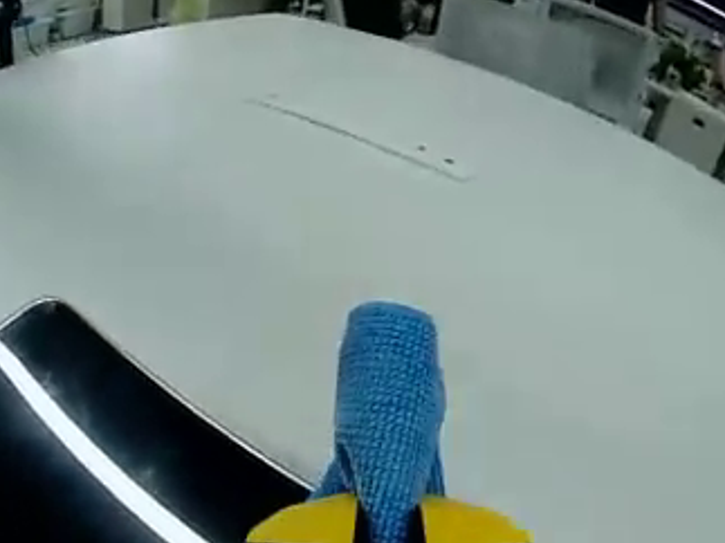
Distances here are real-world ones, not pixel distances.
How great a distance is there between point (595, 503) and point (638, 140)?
858 millimetres

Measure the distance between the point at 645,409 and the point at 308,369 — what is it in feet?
0.695

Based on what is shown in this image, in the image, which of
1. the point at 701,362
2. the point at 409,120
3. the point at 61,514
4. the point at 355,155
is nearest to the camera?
the point at 61,514

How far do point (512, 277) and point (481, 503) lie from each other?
0.189 meters

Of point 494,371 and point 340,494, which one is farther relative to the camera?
point 494,371

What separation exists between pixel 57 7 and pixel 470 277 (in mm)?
5222

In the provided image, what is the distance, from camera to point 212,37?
32.25 inches

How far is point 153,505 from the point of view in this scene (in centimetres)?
15.9

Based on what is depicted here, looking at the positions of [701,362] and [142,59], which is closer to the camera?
[701,362]

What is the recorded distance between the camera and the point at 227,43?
2.558 feet

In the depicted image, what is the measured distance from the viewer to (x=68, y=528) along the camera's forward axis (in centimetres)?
14.0

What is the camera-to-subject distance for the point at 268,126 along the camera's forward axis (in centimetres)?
48.1

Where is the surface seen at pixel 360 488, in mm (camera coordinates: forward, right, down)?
(99, 0, 49)

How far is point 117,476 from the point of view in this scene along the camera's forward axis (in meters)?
0.164

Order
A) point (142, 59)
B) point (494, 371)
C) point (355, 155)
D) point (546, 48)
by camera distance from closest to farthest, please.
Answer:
point (494, 371)
point (355, 155)
point (142, 59)
point (546, 48)

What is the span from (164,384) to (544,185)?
0.444 meters

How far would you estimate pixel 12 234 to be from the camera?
27.2 centimetres

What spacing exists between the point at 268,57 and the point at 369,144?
371mm

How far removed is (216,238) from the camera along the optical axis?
31.1 centimetres

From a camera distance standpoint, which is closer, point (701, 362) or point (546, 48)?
point (701, 362)

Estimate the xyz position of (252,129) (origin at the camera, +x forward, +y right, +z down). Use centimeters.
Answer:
(46.9, -11.4, -14.9)

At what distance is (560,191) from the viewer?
0.495 m

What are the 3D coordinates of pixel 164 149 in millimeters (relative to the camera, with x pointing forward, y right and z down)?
(404, -183, -115)
